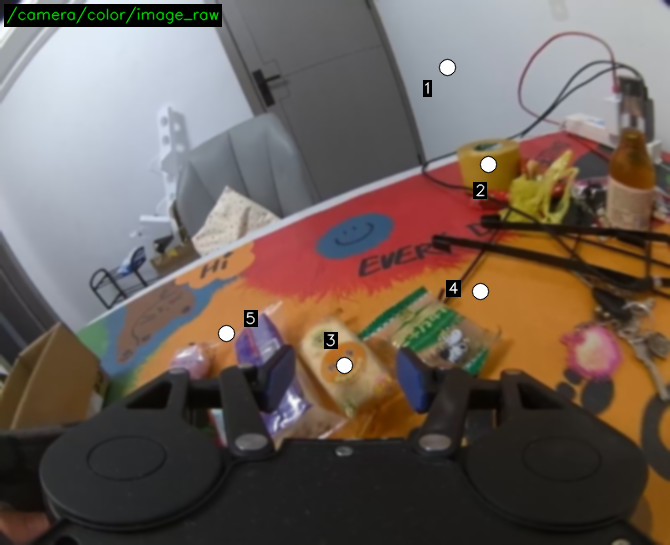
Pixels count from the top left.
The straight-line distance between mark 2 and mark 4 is 0.167 m.
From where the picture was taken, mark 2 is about 0.308 m away.
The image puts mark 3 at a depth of 0.193 m.
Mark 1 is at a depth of 1.014 m.
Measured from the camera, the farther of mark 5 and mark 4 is mark 5.
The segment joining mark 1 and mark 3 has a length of 1.288 m.
